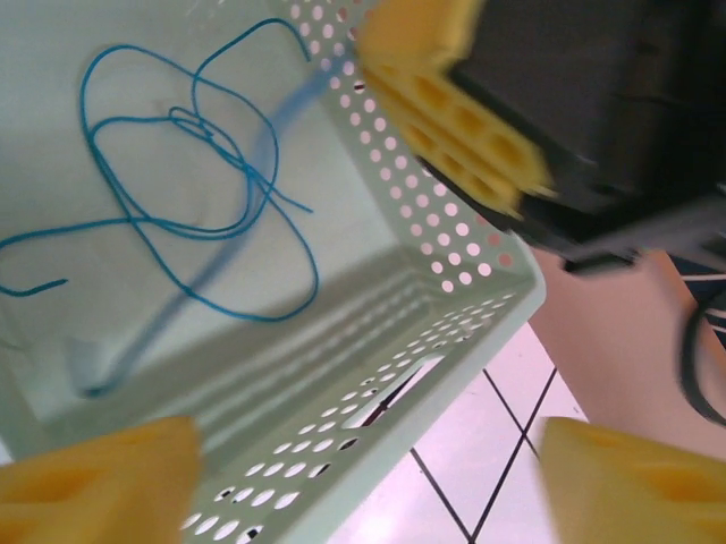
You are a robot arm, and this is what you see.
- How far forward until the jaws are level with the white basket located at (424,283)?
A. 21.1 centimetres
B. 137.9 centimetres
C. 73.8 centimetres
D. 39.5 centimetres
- A.
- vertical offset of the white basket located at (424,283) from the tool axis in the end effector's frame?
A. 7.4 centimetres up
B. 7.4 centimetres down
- B.
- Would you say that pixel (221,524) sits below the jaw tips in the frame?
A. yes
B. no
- A.
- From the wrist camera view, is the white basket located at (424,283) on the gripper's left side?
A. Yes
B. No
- B.
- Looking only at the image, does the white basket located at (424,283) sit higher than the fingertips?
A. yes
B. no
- A.
